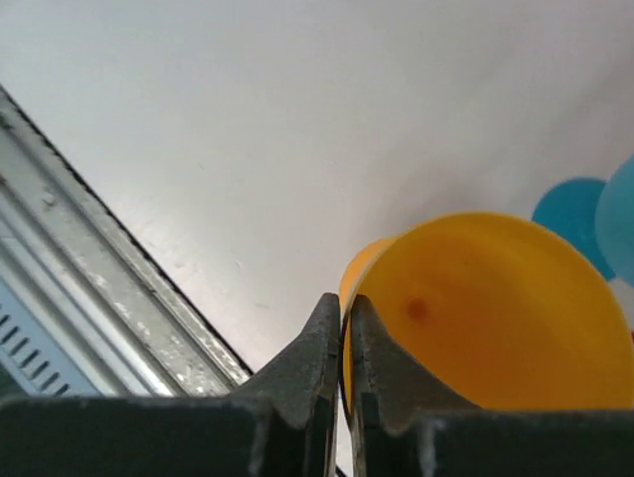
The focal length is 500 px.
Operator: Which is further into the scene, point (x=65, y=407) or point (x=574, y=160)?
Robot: point (x=574, y=160)
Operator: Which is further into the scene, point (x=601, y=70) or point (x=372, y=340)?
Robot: point (x=601, y=70)
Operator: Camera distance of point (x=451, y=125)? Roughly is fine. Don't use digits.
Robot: thirteen inches
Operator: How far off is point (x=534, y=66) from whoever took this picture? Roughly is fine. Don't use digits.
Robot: thirteen inches
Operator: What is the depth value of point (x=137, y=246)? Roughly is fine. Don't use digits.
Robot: fourteen inches
